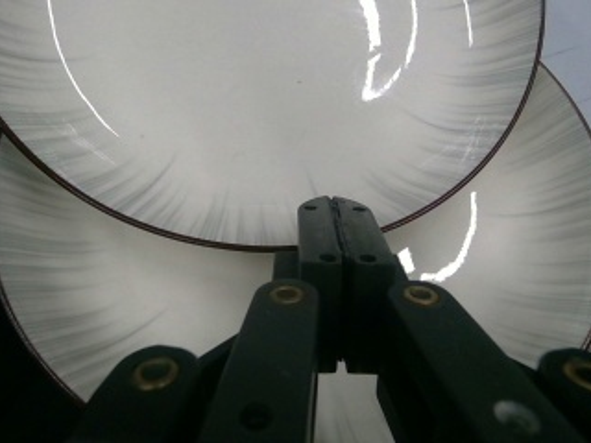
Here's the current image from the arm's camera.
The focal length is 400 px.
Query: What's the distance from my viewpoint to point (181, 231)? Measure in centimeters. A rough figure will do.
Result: 12 cm or so.
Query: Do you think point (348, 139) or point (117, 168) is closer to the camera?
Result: Point (117, 168) is closer to the camera.
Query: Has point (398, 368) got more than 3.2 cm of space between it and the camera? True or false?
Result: true
